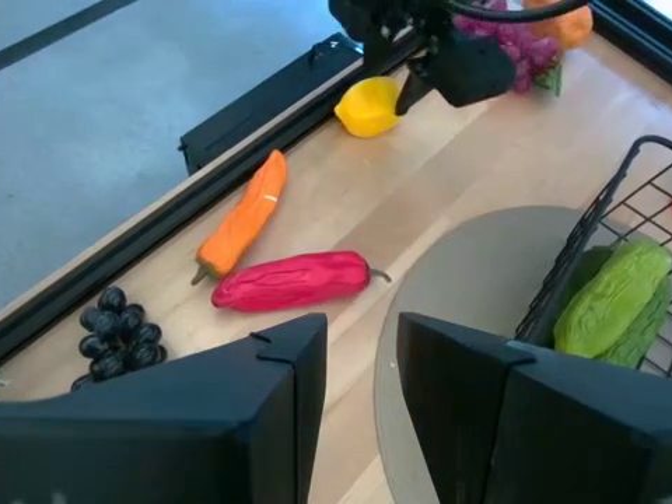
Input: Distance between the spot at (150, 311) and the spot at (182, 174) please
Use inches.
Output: 39.3 inches
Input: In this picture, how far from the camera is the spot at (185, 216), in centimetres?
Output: 37.9 centimetres
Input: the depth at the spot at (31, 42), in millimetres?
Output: 1404 millimetres
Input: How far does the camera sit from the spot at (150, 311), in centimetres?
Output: 35.5 centimetres
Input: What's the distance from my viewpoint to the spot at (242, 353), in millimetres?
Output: 67 millimetres
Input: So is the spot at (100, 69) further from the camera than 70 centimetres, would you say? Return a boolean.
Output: true
